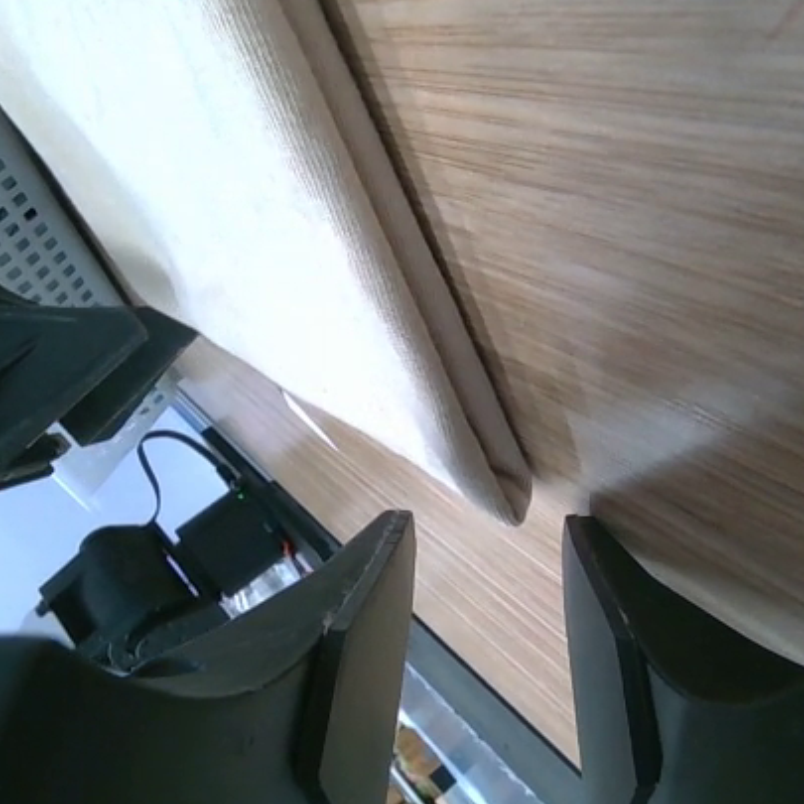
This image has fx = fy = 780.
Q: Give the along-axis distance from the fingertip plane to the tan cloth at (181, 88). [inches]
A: 2.1 in.
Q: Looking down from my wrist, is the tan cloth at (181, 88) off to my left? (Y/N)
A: Y.
